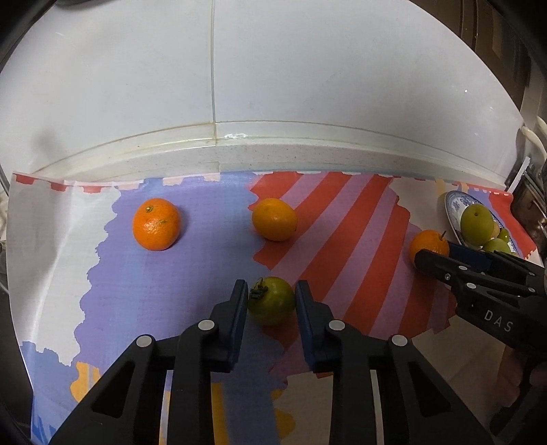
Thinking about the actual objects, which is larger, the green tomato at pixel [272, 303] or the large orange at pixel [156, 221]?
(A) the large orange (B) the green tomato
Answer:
A
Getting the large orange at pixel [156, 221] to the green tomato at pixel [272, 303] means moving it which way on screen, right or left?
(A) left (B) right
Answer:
B
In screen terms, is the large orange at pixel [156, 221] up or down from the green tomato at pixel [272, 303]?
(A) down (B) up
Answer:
B
